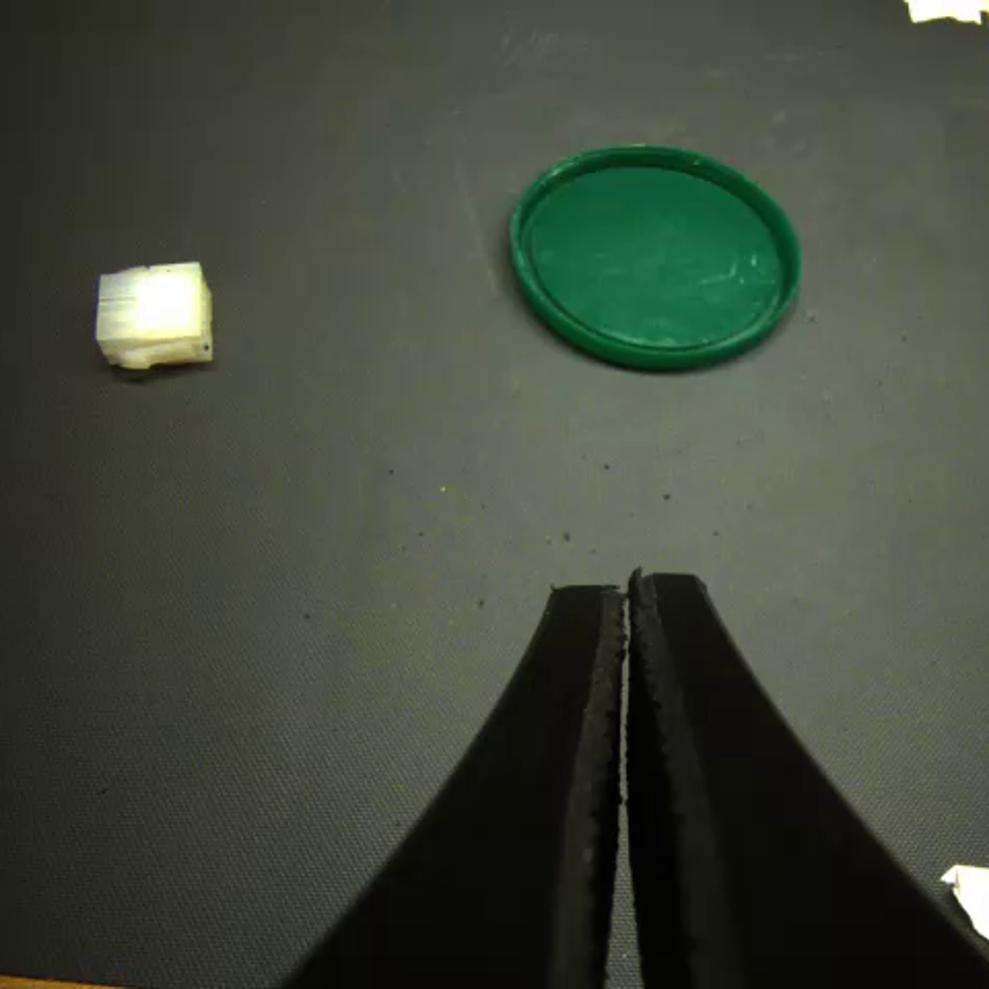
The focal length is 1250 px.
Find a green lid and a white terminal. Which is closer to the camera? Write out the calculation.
Green lid: at (658, 256), depth ≈ 42.1 cm
White terminal: at (155, 318), depth ≈ 36.2 cm
Compare the depths: 36.2 < 42.1
Answer: white terminal
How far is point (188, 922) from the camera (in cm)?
28.6
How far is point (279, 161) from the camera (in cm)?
41.7
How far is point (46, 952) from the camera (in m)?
0.278
